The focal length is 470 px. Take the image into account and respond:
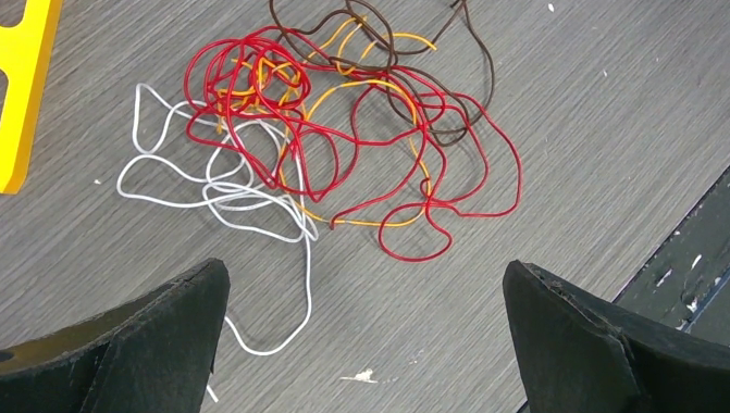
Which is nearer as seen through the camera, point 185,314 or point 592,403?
point 592,403

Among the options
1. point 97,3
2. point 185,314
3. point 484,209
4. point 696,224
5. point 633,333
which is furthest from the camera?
point 696,224

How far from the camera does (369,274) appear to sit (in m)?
0.29

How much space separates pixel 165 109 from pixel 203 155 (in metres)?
0.03

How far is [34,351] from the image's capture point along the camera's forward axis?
7.9 cm

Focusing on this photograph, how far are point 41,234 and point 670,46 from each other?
43.5 centimetres

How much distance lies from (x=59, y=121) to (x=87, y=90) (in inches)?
0.84

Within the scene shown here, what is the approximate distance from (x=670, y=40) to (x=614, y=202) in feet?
0.44

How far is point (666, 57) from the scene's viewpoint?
0.35 meters

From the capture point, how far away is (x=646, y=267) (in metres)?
0.34

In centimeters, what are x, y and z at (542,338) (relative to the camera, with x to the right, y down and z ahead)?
(4.5, 3.3, 11.6)

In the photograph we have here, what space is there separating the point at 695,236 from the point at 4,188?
0.45m

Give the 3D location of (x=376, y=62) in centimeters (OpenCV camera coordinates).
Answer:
(0.8, -8.9, 29.2)

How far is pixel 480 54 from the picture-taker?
0.31 meters

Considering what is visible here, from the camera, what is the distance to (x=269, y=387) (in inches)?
10.90

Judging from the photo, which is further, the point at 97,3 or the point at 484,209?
the point at 484,209

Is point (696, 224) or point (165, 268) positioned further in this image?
point (696, 224)

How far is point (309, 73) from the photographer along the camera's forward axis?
0.28m

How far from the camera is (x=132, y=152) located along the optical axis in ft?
0.85

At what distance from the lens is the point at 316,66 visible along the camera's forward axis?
0.26 metres

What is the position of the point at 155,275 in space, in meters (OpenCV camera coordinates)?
(-0.115, 0.038, 0.262)

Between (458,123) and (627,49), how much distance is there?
14.9 centimetres

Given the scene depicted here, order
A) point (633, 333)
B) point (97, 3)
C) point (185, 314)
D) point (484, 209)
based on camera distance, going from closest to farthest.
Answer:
point (633, 333) → point (185, 314) → point (97, 3) → point (484, 209)
